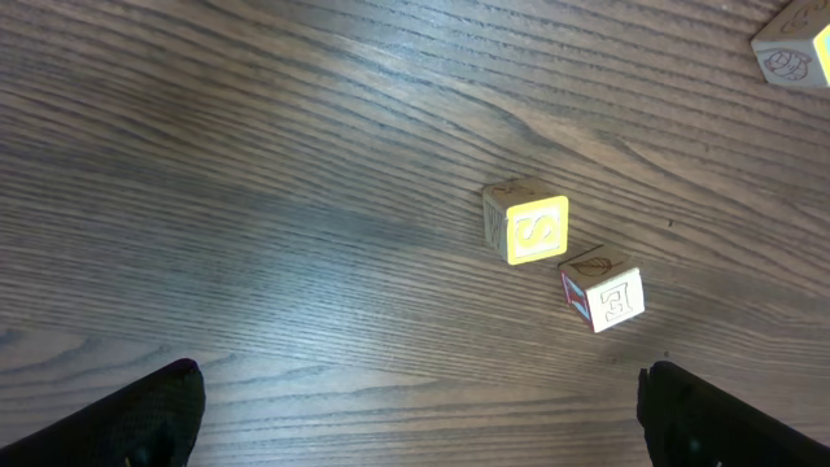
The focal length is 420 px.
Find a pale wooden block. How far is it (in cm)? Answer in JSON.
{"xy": [601, 274], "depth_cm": 21.9}
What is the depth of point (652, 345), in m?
0.283
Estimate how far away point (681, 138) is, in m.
0.224
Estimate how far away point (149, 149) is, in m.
0.173
